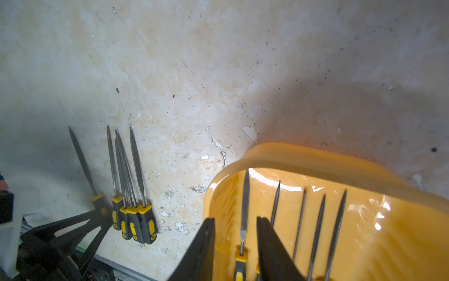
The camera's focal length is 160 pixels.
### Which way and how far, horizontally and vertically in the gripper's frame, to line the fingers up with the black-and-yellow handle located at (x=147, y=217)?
The gripper should go 13.0 centimeters left and 12.2 centimeters down.

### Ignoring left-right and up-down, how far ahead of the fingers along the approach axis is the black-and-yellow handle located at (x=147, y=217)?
10.0 centimeters in the pointing direction.

